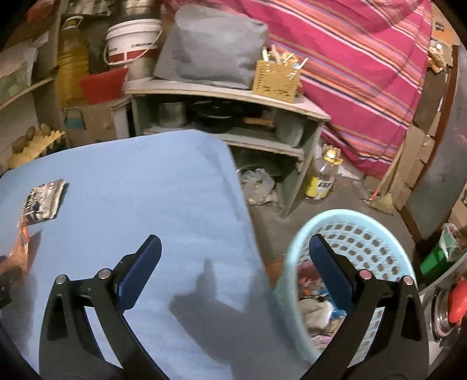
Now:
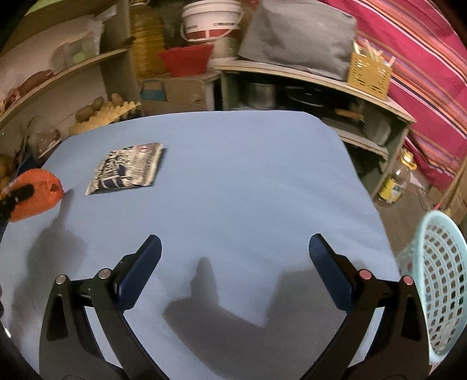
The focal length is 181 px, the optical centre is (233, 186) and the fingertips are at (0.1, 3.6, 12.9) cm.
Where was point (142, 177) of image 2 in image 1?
[49, 211]
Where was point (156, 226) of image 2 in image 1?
[64, 254]
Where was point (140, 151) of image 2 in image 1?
[49, 188]
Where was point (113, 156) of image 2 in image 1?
[32, 193]
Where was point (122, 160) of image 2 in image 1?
[38, 196]
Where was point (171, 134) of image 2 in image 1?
[73, 168]
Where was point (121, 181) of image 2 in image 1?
[36, 215]
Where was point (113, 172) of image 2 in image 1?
[30, 208]
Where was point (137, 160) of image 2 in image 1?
[47, 197]
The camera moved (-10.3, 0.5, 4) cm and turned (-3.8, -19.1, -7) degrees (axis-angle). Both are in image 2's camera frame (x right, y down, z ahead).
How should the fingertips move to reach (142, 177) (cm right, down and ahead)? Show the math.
Match in image 1: (49, 211)
Lens distortion: too large to triangulate
Depth ≈ 21.9 cm
Right of the camera ≈ -12.0 cm
Down from the camera ≈ -1.1 cm
From the fingertips = (right, down, depth) − fingertips = (-12.0, -1.1, 21.9) − (0.1, 3.6, 12.9) = (-12.1, -4.7, 9.0) cm
Is that point where the fingertips would close? no
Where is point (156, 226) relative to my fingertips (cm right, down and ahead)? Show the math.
Match in image 1: (64, 254)
Lens distortion: too large to triangulate
Depth ≈ 17.6 cm
Right of the camera ≈ -8.2 cm
Down from the camera ≈ 4.3 cm
From the fingertips = (right, down, depth) − fingertips = (-8.2, 4.3, 17.6) − (0.1, 3.6, 12.9) = (-8.3, 0.7, 4.7) cm
Is that point where the fingertips would close? no
